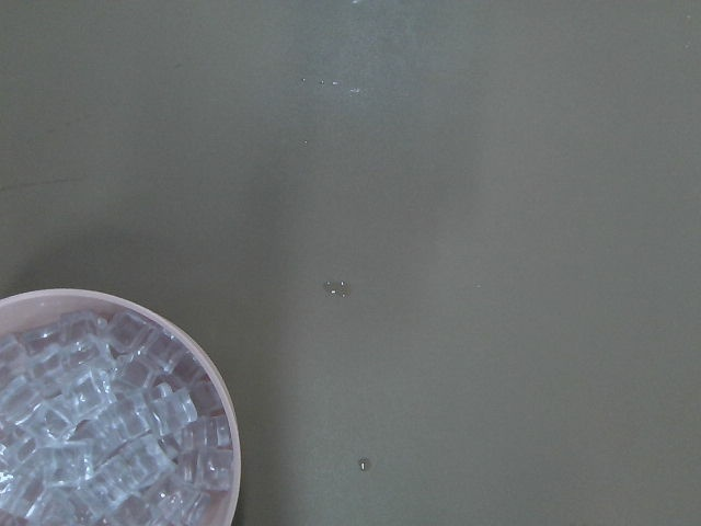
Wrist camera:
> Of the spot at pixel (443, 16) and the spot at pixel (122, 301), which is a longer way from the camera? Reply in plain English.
Farther: the spot at pixel (443, 16)
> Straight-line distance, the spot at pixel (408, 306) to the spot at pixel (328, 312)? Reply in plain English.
Somewhere around 6.2 cm.
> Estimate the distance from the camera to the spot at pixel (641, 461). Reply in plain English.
It's about 39.2 cm away.
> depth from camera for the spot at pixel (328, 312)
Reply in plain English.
Maybe 38.7 cm.
